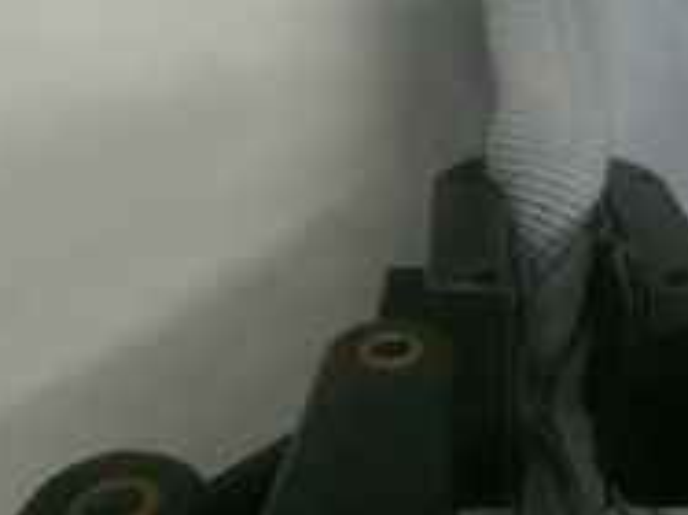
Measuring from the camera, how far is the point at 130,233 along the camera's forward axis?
0.118m

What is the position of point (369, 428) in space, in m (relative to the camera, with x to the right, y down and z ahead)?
(0.002, 0.013, 0.064)

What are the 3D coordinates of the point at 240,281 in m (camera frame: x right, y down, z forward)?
(-0.014, 0.003, 0.117)

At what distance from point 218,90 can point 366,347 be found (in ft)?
0.215

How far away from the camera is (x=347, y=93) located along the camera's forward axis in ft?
0.420

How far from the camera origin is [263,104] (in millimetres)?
126

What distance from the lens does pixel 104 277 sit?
0.380 feet

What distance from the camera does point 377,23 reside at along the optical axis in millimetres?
132

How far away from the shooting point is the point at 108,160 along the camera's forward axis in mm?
121

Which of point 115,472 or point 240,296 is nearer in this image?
point 115,472

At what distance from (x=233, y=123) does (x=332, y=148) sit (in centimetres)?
1.5

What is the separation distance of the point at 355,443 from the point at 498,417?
0.073 feet

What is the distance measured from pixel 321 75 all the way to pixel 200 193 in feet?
0.089

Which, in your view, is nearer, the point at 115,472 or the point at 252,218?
the point at 115,472

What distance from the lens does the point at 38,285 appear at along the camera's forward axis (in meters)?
0.114

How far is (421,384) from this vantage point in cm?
6.8

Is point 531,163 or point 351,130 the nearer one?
point 531,163

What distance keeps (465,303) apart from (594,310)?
0.85 inches

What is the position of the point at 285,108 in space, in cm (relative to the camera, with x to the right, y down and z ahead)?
(-0.9, -2.3, 12.6)

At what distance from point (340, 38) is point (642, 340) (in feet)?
0.254

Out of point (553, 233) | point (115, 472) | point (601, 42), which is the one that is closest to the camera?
point (115, 472)

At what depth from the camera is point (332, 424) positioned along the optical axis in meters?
0.065

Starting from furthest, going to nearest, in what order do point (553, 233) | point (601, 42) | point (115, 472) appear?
point (601, 42)
point (553, 233)
point (115, 472)
